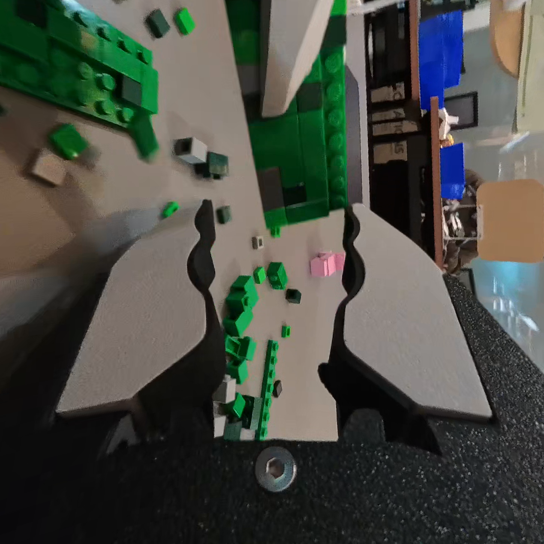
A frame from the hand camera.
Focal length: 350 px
Tell me which of the long thin green strip near (268, 384) and the spot at (66, 336) sits nearer to the lens.
the spot at (66, 336)

Of the two, the spot at (295, 193) and the spot at (230, 455), which is closest to the camera?
the spot at (230, 455)

If I'm looking through this camera, how far away is the spot at (61, 13)? Round it.
0.09 m

Is the spot at (138, 223) farther from the camera than the spot at (401, 100)? (Y/N)
N

Camera-to-spot at (416, 199) range? Round it.
1.52 m

Using depth, how far is the long thin green strip near (268, 384) from the spot at (61, 13)? Round it.
0.20 m

